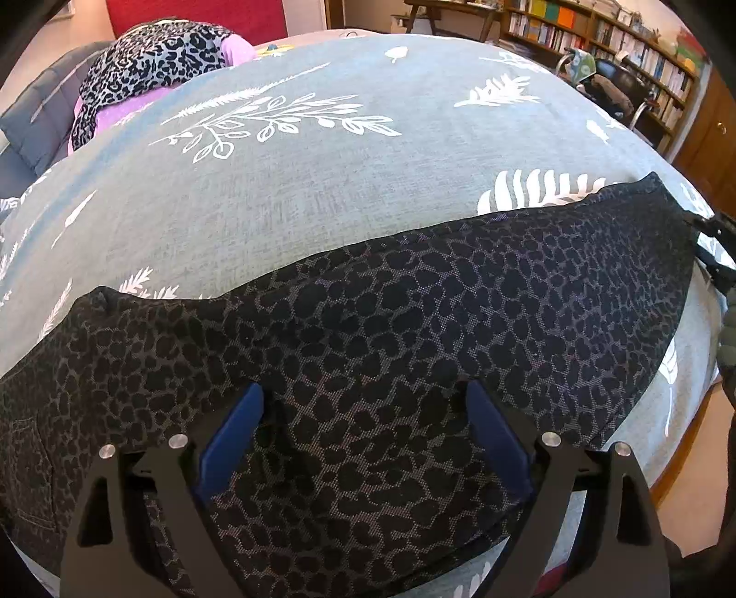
**Measure the straight-line distance from the pants at <413, 331> to the grey-blue leaf-patterned bedspread at <322, 184>. Measure in mm. Digits only.**
136

**Estimate, in the real 3D scene, the distance from the spot at <371, 520> to the spot at <330, 66>. Measure in mm. Digits only.**
560

**Estimate how far from the lens the grey-blue leaf-patterned bedspread at <322, 184> is. Measure in mm. Digits only.**
206

